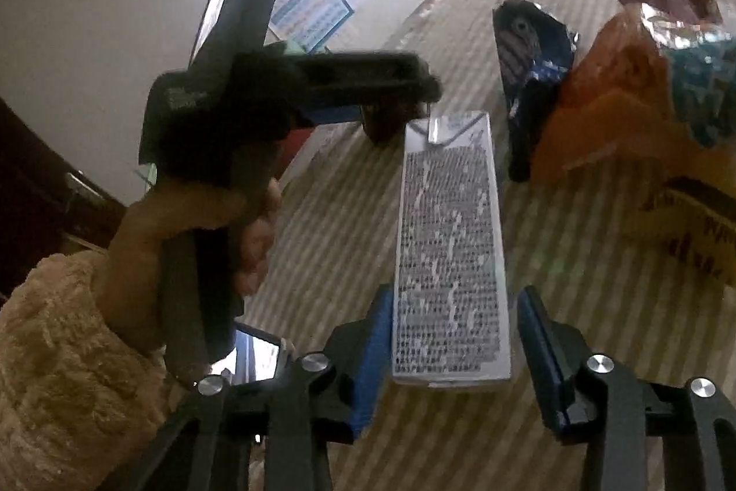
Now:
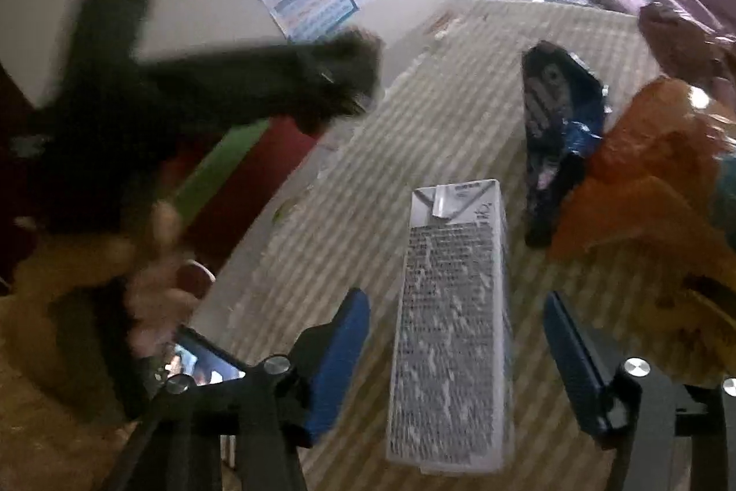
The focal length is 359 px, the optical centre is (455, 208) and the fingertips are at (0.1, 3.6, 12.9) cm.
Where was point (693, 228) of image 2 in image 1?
[661, 132]
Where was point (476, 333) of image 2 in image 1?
[477, 243]
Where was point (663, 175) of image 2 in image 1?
[626, 89]
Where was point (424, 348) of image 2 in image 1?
[426, 260]
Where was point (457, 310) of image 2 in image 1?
[456, 223]
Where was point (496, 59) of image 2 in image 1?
[476, 26]
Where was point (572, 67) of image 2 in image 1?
[537, 16]
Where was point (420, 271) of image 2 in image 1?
[419, 191]
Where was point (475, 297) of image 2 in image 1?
[474, 210]
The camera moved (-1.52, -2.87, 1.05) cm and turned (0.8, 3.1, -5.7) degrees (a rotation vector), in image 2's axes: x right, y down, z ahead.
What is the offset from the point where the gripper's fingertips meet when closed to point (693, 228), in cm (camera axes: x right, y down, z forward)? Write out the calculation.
In image 1: (661, 132)
Lens distortion: too large to triangulate
Depth ~ 11.3 cm
Right of the camera ~ 8.9 cm
Down from the camera ~ 0.8 cm
Offset = (right, down, depth) - fingertips = (8.9, 0.8, 11.3) - (0.1, 3.6, 12.9) = (8.8, -2.8, -1.6) cm
Between the fingers? no
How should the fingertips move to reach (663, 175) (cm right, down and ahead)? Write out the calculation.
In image 1: (626, 89)
Lens distortion: too large to triangulate
Depth ~ 12.7 cm
Right of the camera ~ 8.4 cm
Down from the camera ~ -1.3 cm
Offset = (right, down, depth) - fingertips = (8.4, -1.3, 12.7) - (0.1, 3.6, 12.9) = (8.3, -4.9, -0.2) cm
Between the fingers? no
